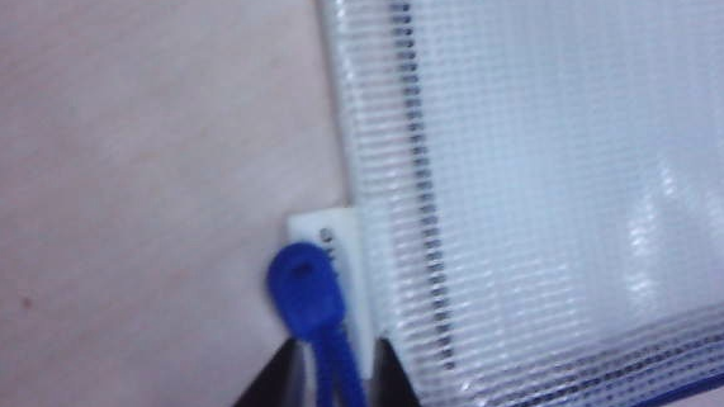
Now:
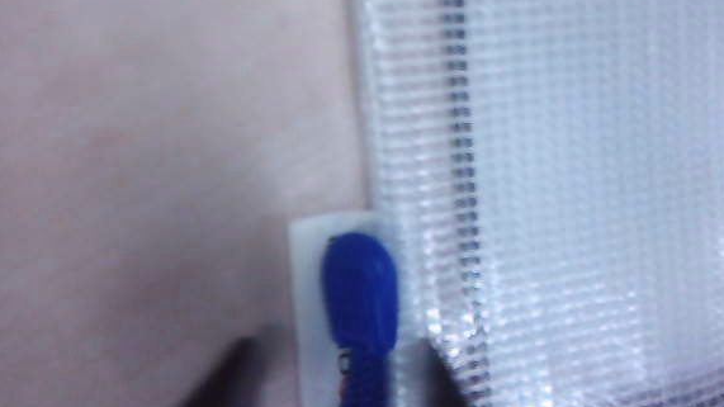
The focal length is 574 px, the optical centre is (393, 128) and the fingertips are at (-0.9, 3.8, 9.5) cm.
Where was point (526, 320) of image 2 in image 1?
[482, 290]
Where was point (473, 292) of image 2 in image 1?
[438, 268]
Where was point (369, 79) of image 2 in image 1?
[344, 103]
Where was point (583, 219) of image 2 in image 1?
[520, 208]
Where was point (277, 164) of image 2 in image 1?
[273, 172]
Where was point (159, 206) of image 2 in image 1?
[182, 209]
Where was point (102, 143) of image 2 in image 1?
[136, 162]
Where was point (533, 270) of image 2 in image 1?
[483, 250]
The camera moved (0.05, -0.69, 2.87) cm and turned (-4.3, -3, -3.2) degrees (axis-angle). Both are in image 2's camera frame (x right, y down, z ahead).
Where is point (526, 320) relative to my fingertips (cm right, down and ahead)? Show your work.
Match in image 1: (482, 290)
Lens distortion: small
Corrected for the turn = (482, 290) rotated by (4.3, 3, 3.2) degrees = (503, 251)
Parallax in y = 251 − 320 = -69 px
Pixels from centre = 251 − 128 = 123 px
Depth = (focal length × move down − pixels from centre × move ahead) ÷ parallax = (574 × (-0.69) − 123 × 2.87) ÷ (-69) = (-396.06 − 353.01) ÷ (-69) = -749.07 ÷ (-69) = 10.9 cm
Right of the camera = (x − centre x) × depth ÷ focal length = (526 − 393) × 10.9 ÷ 574 = 2.5 cm
Down from the camera = (y − centre y) × depth ÷ focal length = (320 − 128) × 10.9 ÷ 574 = 3.6 cm
From the fingertips = (right, down, depth) − fingertips = (2.5, 3.6, 10.9) − (-0.9, 3.8, 9.5) = (3.4, -0.2, 1.4) cm
Between the fingers? maybe
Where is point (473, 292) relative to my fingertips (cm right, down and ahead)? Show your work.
Match in image 1: (438, 268)
Lens distortion: small
Corrected for the turn = (438, 268) rotated by (4.3, 3, 3.2) degrees = (461, 227)
Parallax in y = 227 − 292 = -65 px
Pixels from centre = 227 − 128 = 99 px
Depth = (focal length × move down − pixels from centre × move ahead) ÷ parallax = (574 × (-0.69) − 99 × 2.87) ÷ (-65) = (-396.06 − 284.13) ÷ (-65) = -680.19 ÷ (-65) = 10.5 cm
Right of the camera = (x − centre x) × depth ÷ focal length = (473 − 393) × 10.5 ÷ 574 = 1.5 cm
Down from the camera = (y − centre y) × depth ÷ focal length = (292 − 128) × 10.5 ÷ 574 = 3.0 cm
From the fingertips = (right, down, depth) − fingertips = (1.5, 3.0, 10.5) − (-0.9, 3.8, 9.5) = (2.4, -0.8, 1.0) cm
Between the fingers? maybe
